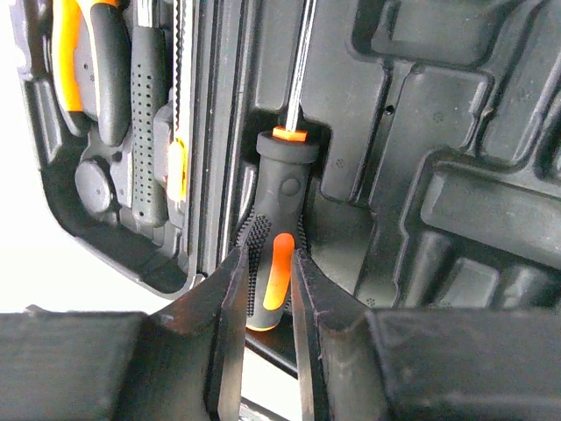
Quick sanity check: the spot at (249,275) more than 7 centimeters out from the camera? Yep.
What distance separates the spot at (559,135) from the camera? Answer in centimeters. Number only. 8.7
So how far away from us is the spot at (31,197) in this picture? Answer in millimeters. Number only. 269
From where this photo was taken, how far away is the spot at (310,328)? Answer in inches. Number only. 3.3
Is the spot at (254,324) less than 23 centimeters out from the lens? Yep.
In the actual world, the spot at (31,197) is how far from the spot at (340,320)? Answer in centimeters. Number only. 28.7
